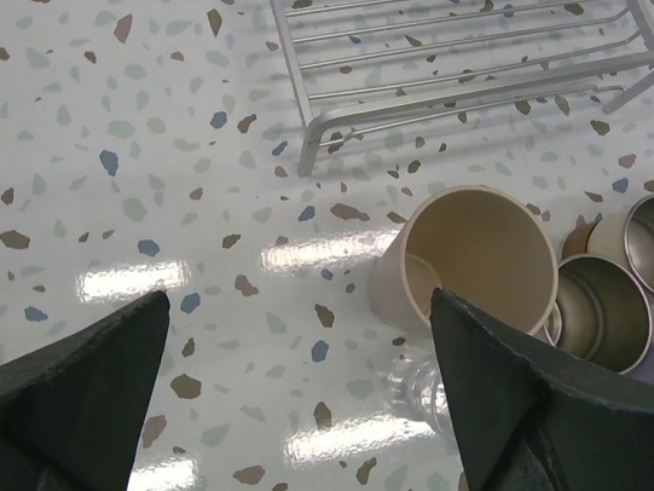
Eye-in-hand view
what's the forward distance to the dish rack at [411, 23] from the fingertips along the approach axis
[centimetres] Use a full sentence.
The forward distance from the fingertips along the approach axis to the dish rack at [411, 23] is 33.4 centimetres.
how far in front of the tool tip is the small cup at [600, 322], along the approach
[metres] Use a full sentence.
The approach-axis offset between the TCP and the small cup at [600, 322] is 0.086 metres.
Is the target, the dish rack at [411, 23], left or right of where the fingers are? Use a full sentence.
Horizontally, the dish rack at [411, 23] is offset from the gripper to the right.
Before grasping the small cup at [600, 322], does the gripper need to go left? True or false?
false
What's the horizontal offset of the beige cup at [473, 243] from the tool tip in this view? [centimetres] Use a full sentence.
Lining my fingers up with the beige cup at [473, 243] takes a sideways move of 10.4 centimetres to the right.
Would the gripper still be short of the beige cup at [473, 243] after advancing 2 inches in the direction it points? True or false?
true
